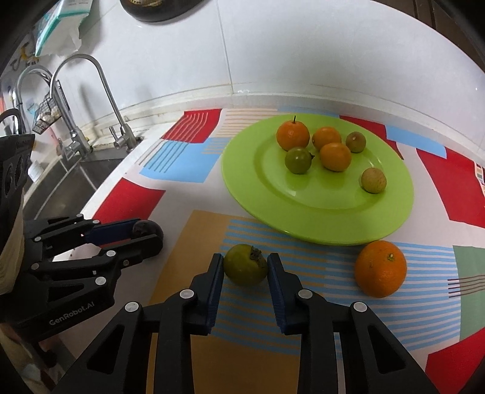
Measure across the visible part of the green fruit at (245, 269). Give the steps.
True size ≈ 2.7 cm
Edge pixels: (243, 243), (247, 286)
Size in the image = sqrt((247 - 243)^2 + (286 - 243)^2) = 43 px
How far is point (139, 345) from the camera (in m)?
0.047
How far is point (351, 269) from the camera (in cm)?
12.1
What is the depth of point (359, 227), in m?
0.126
